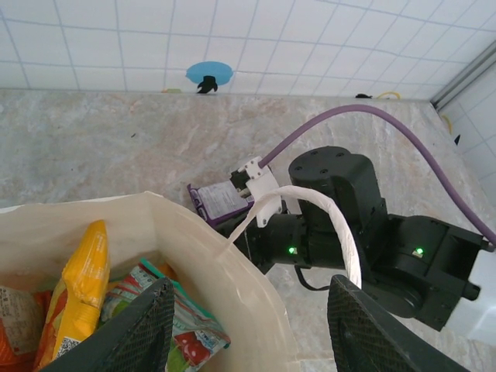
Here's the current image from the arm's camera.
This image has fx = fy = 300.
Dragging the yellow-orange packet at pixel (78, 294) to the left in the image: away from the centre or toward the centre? Away from the centre
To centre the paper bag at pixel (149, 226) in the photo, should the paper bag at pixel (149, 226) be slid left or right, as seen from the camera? Right
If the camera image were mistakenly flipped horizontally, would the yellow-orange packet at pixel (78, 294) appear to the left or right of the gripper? Right
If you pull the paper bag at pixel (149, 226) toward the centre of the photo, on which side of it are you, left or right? Right
